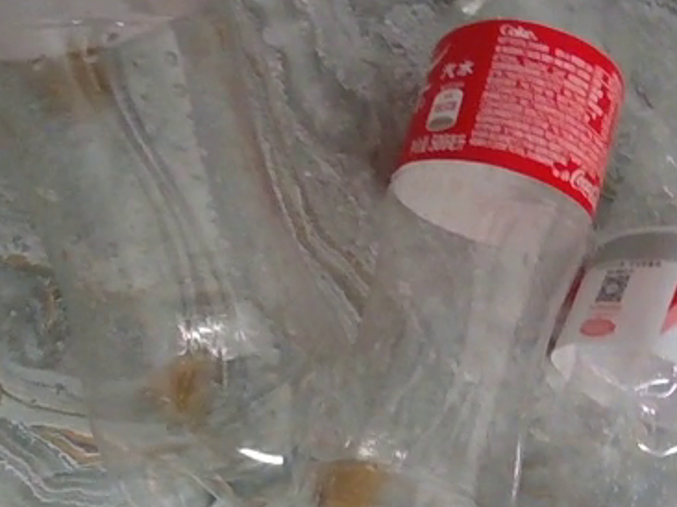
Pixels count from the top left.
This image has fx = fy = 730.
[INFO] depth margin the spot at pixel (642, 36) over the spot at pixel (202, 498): 11.2 cm
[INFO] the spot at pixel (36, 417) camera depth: 18.5 cm
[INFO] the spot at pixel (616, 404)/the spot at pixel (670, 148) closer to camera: The spot at pixel (616, 404)
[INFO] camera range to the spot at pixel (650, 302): 23.0 cm
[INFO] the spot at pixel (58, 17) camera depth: 14.8 cm
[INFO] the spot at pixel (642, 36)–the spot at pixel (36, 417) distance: 28.1 cm
